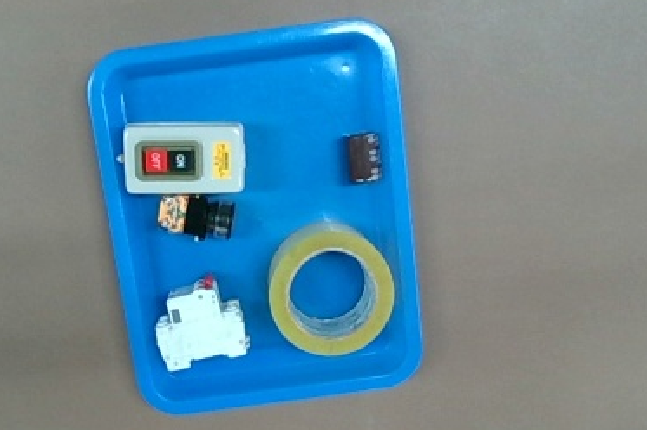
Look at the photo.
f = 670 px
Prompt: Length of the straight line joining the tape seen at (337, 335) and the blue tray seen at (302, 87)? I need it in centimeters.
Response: Looks like 22.5 centimeters.

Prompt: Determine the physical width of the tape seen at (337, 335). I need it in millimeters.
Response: About 109 millimeters across.

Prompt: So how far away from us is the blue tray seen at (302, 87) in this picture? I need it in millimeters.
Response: Close to 599 millimeters.

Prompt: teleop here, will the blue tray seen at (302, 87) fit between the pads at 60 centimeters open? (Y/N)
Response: Y

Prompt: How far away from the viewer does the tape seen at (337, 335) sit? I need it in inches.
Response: It's about 24.0 inches away.

